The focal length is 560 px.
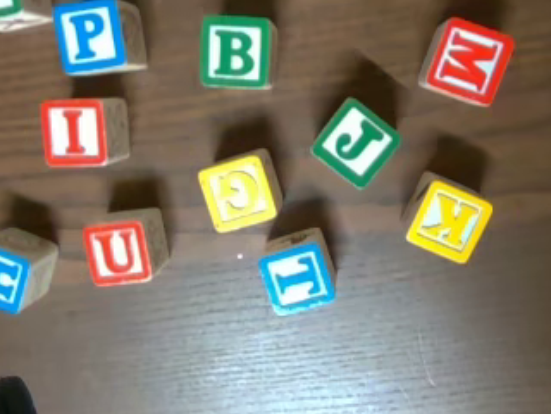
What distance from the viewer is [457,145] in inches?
10.67

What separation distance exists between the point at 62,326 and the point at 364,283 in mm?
170

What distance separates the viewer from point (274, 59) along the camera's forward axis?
26.3cm

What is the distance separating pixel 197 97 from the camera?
11.10 inches

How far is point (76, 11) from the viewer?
0.821 feet

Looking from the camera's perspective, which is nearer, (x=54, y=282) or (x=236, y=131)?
(x=236, y=131)

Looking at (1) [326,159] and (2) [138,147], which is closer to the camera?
(1) [326,159]

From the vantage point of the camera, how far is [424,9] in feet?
0.855

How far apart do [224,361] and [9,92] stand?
0.599ft

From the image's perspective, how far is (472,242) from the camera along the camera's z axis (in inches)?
9.82

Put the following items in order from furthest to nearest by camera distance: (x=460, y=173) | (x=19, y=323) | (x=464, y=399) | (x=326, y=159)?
(x=19, y=323), (x=464, y=399), (x=460, y=173), (x=326, y=159)

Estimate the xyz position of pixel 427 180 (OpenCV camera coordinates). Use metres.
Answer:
(0.072, -0.013, 0.260)

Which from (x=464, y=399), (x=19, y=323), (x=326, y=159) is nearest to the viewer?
(x=326, y=159)

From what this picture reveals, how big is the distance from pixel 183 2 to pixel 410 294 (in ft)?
0.610

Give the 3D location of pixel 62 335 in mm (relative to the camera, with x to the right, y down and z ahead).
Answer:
(-120, 72, 319)

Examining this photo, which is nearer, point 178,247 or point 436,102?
point 436,102

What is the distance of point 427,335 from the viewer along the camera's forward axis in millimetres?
293

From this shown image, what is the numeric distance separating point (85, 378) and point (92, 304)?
4.6 cm

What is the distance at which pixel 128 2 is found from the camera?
0.277 metres

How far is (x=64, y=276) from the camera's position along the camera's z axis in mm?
311

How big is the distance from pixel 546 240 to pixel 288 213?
0.131 meters

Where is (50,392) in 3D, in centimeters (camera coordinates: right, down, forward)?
(-13.0, 10.7, 32.7)

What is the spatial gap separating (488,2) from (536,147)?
0.073 meters
